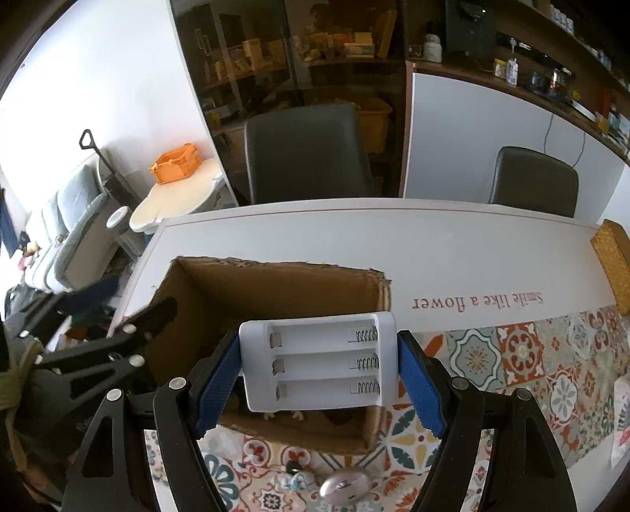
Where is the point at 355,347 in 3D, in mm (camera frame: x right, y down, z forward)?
(17, 36, 110)

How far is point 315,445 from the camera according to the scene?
0.14m

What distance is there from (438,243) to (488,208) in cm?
20.0

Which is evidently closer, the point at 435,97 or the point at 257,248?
the point at 257,248

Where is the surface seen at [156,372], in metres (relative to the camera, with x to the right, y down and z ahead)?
(-0.180, 0.112, 0.209)

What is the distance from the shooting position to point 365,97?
2.706 feet

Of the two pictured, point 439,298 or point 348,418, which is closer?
point 348,418

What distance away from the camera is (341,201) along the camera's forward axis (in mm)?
502

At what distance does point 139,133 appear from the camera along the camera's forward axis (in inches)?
44.00

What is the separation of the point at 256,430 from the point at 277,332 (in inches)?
4.12

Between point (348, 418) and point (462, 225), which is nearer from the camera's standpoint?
point (348, 418)

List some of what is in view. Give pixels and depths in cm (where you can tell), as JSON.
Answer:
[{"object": "small trinket", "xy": [295, 481]}, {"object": "silver mouse", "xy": [345, 490]}, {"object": "wicker box", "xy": [614, 260]}, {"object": "white table", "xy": [433, 244], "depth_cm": 40.6}, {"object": "white battery holder", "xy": [319, 362], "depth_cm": 11.0}]

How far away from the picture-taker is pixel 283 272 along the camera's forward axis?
0.22m

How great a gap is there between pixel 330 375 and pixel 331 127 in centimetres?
73.9

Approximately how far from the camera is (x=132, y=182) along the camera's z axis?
1444 mm

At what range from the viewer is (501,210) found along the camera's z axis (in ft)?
1.45

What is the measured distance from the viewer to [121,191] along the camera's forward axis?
4.075 feet
